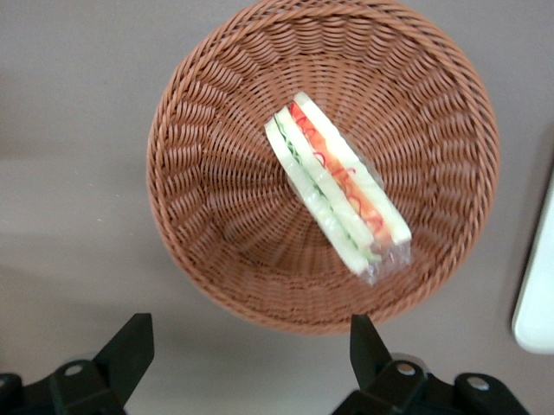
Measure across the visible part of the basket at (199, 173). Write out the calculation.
Physical span ≈ 28.7 cm
Edges: (147, 167), (498, 167)
Apparent span = 498 - 147 = 351 px
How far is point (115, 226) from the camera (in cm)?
35.6
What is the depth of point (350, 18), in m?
0.24
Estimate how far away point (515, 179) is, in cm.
33.0
